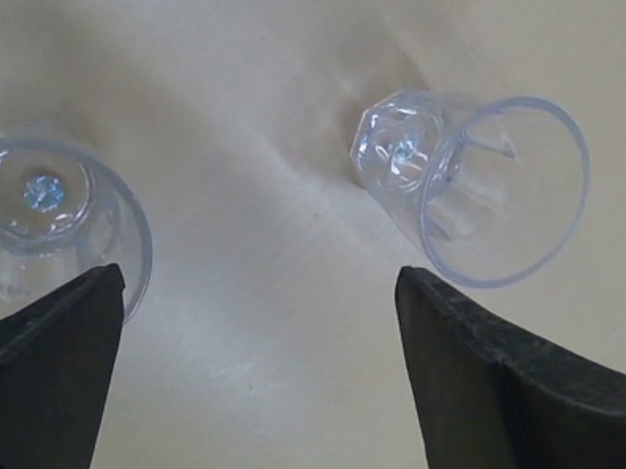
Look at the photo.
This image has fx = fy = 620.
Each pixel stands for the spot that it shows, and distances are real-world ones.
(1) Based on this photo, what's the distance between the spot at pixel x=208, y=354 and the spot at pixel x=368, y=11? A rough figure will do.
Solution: 153 mm
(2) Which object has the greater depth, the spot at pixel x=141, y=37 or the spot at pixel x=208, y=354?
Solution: the spot at pixel x=208, y=354
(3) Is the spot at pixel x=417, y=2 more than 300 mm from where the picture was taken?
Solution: no
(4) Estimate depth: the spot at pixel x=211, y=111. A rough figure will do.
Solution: 227 mm
